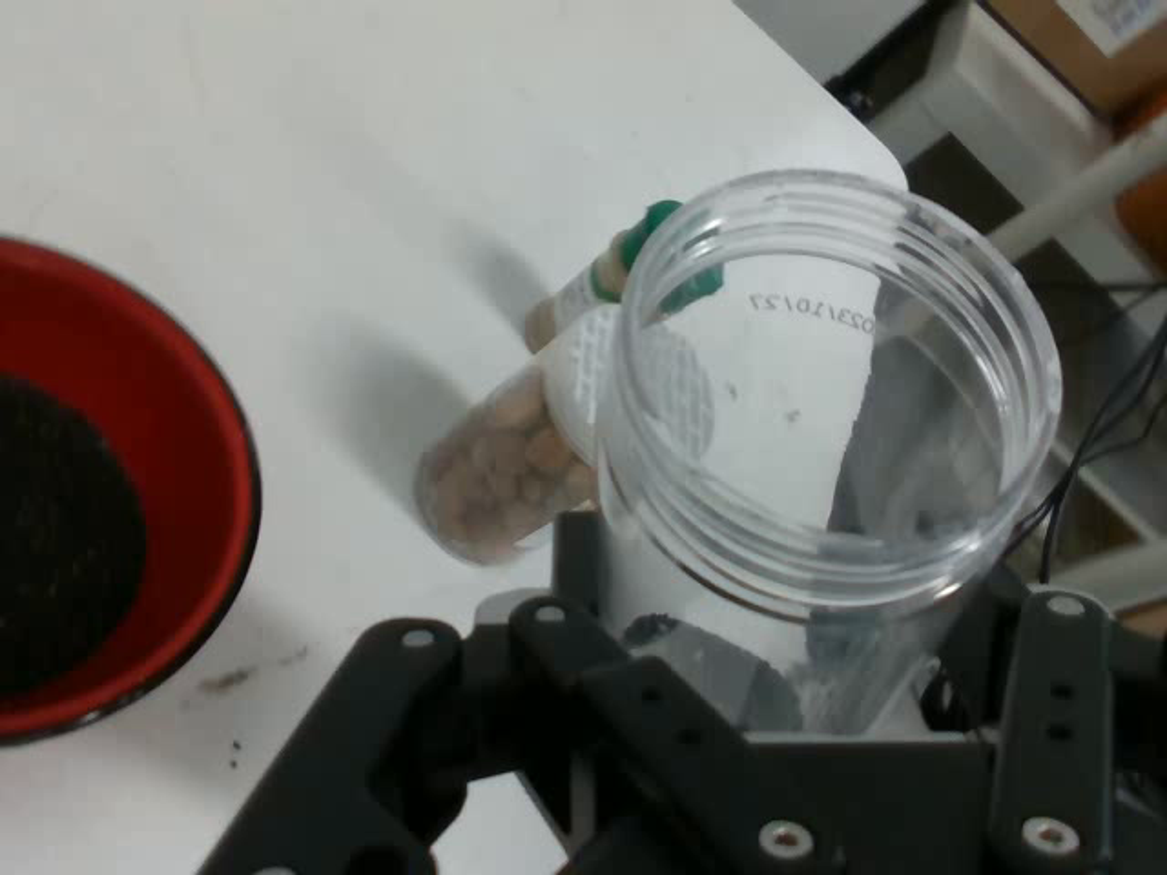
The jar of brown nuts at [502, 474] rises 9 cm from the table.
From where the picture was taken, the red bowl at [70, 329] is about 36 cm away.
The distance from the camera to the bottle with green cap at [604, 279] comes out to 48 cm.
